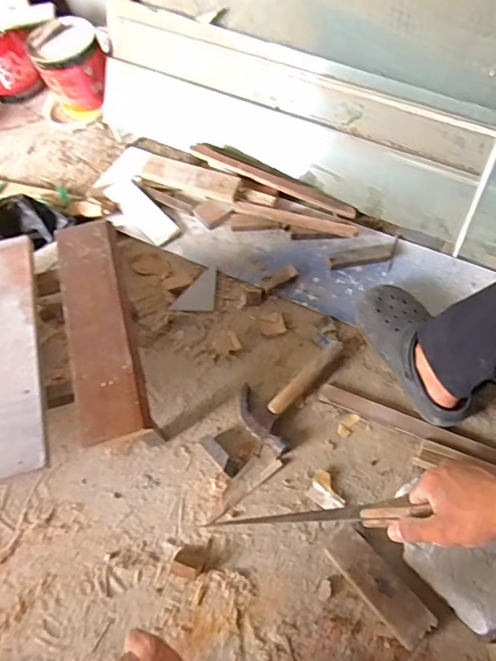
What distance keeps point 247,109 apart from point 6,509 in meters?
0.867

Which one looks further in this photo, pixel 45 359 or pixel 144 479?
pixel 45 359

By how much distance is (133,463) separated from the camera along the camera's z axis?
2.745ft

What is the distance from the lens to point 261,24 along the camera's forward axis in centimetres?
94.3

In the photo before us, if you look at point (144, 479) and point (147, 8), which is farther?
point (147, 8)

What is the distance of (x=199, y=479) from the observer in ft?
2.644

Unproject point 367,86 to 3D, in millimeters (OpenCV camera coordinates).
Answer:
(240, -475, 894)

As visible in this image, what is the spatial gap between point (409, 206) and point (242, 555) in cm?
70.5

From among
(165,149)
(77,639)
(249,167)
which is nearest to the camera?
(77,639)

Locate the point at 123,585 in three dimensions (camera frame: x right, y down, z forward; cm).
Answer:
(-17.1, 37.2, 75.5)

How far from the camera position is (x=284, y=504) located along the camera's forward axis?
0.767 meters

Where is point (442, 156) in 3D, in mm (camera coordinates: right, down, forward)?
(386, -343, 883)

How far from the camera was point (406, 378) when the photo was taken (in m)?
0.766

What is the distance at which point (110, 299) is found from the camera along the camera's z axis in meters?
0.716

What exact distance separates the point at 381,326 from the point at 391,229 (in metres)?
0.273

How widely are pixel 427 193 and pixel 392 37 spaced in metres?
0.287

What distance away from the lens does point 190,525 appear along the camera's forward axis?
77.6 centimetres

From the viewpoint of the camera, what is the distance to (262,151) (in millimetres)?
1068

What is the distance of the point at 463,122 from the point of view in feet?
2.768

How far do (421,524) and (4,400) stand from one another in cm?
51.8

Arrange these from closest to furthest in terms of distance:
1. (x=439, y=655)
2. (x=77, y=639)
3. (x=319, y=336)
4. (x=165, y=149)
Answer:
(x=439, y=655) < (x=77, y=639) < (x=319, y=336) < (x=165, y=149)

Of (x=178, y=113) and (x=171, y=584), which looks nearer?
(x=171, y=584)

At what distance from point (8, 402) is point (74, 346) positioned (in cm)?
10.1
